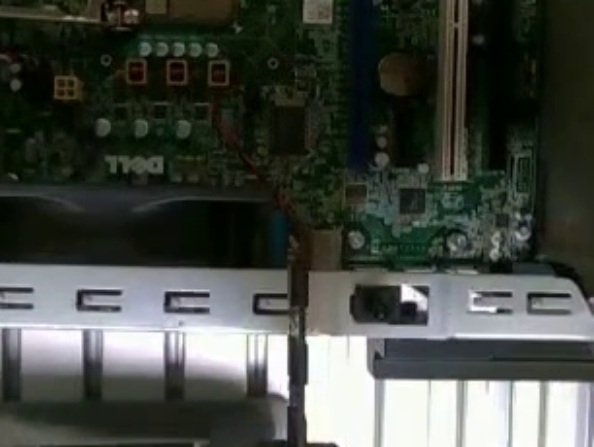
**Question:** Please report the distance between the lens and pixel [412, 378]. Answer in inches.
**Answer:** The depth is 9.0 in.

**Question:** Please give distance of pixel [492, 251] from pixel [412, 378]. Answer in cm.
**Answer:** Roughly 14.5 cm.

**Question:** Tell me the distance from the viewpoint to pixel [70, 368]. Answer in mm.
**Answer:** Around 356 mm.

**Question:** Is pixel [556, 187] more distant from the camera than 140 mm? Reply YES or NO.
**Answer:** YES

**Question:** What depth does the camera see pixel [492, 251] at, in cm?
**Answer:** It's about 36.0 cm away.

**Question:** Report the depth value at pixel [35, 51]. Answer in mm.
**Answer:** I'd estimate 337 mm.

